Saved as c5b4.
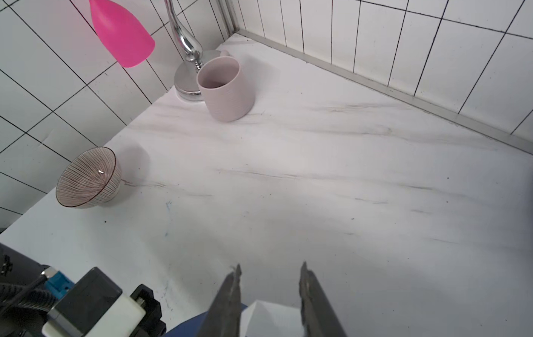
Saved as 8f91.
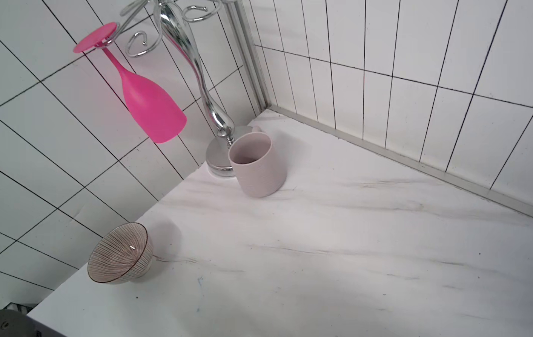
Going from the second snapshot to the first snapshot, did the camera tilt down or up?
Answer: down
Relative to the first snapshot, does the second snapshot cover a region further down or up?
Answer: up
